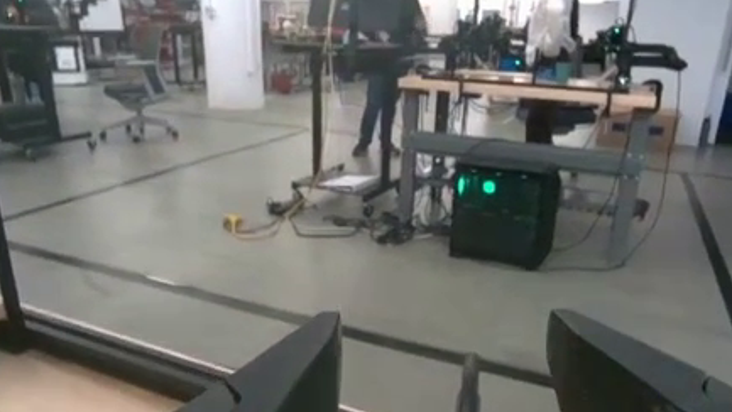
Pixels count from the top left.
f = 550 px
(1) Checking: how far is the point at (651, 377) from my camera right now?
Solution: 0.2 ft
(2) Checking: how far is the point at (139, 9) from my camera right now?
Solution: 15.3 ft
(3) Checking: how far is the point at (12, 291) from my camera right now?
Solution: 1.3 ft
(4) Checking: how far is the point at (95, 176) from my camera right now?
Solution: 12.5 ft
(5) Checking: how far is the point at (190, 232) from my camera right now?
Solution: 9.8 ft
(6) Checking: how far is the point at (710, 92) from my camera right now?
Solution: 17.6 ft
